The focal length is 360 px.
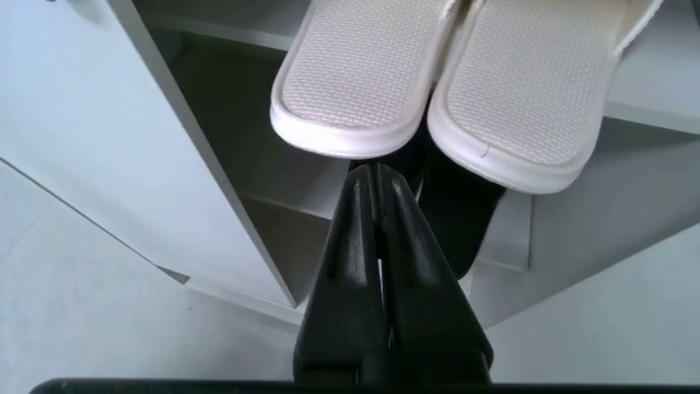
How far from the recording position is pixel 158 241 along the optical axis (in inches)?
18.25

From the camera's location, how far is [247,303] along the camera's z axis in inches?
29.43

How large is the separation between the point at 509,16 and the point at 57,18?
20.6 centimetres

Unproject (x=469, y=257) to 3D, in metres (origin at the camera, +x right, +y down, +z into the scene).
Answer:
(0.127, 0.065, 0.367)

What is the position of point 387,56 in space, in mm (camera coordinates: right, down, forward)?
(20, -66, 169)

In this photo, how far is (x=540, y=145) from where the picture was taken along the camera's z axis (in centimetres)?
13.9

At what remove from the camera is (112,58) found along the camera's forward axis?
6.46 inches

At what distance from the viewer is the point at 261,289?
0.532 m

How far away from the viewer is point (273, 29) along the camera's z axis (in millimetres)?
201

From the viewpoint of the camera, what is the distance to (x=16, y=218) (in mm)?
874

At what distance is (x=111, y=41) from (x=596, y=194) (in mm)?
327

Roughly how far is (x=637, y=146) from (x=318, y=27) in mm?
225

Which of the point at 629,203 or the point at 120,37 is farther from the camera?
the point at 629,203

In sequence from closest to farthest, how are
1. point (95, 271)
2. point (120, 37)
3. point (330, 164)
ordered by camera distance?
1. point (120, 37)
2. point (330, 164)
3. point (95, 271)

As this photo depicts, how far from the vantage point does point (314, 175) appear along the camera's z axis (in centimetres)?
43.1

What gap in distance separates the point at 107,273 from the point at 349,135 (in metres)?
0.868

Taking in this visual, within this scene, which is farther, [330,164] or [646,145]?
[330,164]

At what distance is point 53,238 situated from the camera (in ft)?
2.774

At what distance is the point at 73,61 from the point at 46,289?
0.858m

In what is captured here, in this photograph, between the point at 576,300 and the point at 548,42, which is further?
the point at 576,300

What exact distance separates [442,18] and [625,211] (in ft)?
0.572

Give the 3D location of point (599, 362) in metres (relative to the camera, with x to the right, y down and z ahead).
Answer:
(0.157, 0.104, 0.216)

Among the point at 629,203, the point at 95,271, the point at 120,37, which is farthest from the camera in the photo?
the point at 95,271
